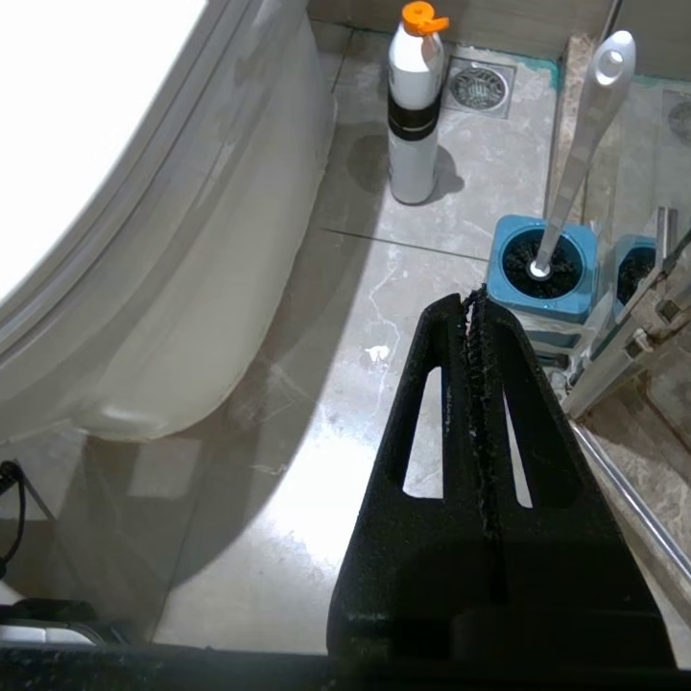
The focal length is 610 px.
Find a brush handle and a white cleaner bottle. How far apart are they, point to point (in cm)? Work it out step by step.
Brush handle: at (608, 73), depth ≈ 36.0 cm
White cleaner bottle: at (416, 51), depth ≈ 59.9 cm
Offset in the image plane ≈ 16.9 cm
Depth offset = 59.9 - 36.0 = 23.9 cm
Straight-line distance = √(offset in the image plane² + depth offset²) = √(16.9² + 23.9²) = 29.3 cm
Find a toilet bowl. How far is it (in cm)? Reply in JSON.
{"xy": [54, 176], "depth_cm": 31.6}
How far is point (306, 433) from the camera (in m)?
0.710
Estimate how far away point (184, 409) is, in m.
0.661
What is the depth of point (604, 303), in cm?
54.9
